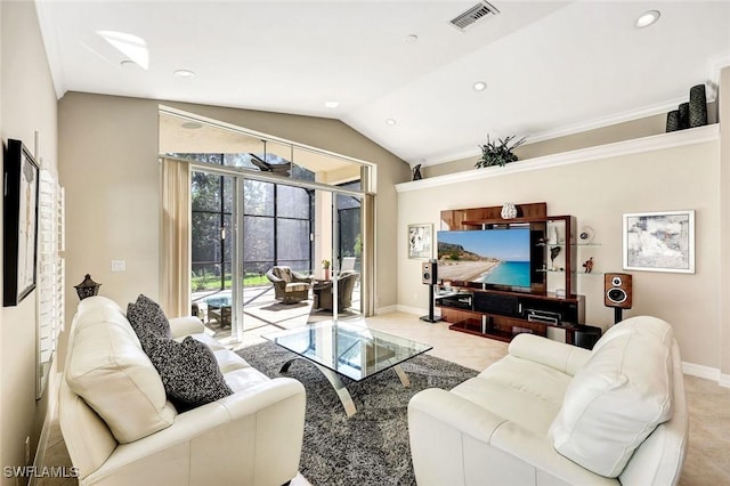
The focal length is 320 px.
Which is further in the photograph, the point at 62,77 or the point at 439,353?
the point at 439,353

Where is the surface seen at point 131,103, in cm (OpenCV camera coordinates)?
(-246, -147, 339)

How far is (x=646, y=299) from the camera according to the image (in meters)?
3.60

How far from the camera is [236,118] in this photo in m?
4.12

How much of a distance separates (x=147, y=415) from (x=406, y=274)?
16.9 ft

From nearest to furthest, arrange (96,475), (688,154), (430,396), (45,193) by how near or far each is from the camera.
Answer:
(96,475) < (430,396) < (45,193) < (688,154)

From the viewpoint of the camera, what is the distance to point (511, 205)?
181 inches

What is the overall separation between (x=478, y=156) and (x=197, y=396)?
515 centimetres

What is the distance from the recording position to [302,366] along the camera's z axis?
3.35 m

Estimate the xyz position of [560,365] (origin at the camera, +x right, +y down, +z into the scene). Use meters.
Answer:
(1.34, 0.84, 2.20)

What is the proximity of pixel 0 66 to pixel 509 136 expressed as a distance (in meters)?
5.09

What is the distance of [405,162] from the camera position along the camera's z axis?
251 inches

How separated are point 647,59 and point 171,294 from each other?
18.2ft

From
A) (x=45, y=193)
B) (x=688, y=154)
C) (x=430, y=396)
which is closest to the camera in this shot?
(x=430, y=396)

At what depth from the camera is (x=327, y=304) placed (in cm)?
573

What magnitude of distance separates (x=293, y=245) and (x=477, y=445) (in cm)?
533

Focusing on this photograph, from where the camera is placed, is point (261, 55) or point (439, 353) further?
point (439, 353)

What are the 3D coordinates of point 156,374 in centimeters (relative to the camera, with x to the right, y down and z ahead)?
(-87, 55, 135)

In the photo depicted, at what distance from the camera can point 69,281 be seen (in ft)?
10.2

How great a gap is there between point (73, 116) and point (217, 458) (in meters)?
3.53

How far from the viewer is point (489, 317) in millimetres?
4758

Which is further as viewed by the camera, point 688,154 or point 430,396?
point 688,154

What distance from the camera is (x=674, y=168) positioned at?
343cm
